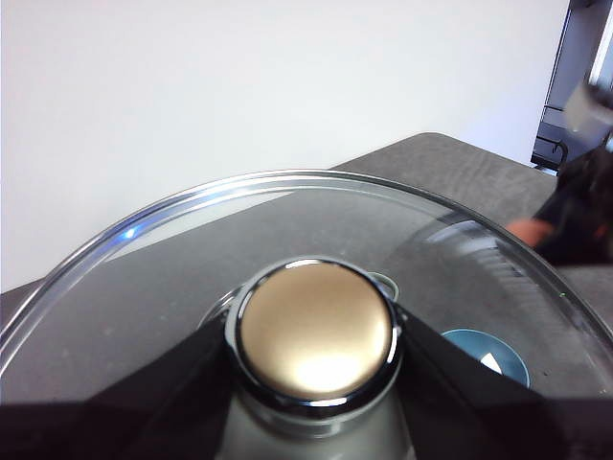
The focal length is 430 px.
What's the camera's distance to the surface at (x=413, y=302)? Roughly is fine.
roughly 65 centimeters
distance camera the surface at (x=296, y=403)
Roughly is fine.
roughly 9 centimeters
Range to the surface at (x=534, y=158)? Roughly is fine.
roughly 199 centimeters
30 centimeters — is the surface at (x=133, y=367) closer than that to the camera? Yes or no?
no
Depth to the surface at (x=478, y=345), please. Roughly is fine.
roughly 61 centimeters
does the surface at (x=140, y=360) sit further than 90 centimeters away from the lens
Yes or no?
no
